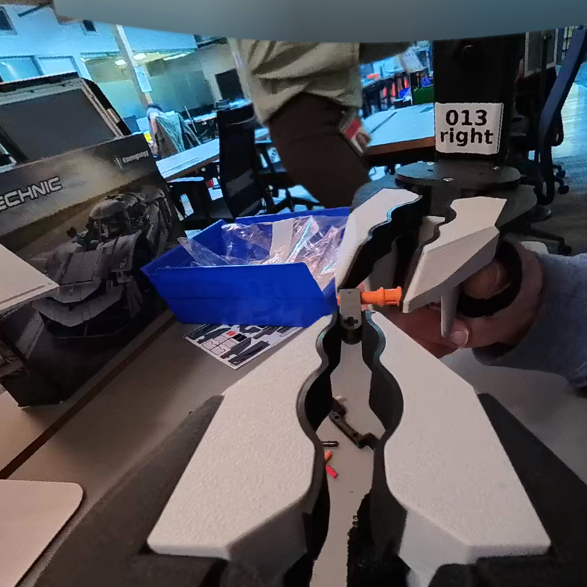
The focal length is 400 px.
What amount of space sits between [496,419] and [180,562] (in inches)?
2.59

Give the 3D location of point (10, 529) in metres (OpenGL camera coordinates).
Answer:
(-0.253, -0.219, -0.375)

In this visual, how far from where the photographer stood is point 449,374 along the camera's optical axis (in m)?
0.094

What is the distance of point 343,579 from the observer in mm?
244

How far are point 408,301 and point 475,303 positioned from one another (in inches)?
3.37

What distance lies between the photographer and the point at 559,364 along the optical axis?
0.285 m

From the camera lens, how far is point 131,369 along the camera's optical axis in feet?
1.944

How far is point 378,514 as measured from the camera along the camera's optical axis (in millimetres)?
70

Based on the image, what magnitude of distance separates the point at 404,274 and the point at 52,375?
50.6 centimetres

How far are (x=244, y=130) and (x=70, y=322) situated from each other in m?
2.208

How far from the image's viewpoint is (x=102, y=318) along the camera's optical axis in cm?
63.4

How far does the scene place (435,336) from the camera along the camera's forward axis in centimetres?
23.9

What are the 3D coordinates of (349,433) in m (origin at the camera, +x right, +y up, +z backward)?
(0.054, -0.132, -0.353)

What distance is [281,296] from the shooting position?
549mm

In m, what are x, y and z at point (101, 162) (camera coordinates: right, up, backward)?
(-0.270, 0.178, -0.677)

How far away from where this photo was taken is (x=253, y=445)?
0.259ft
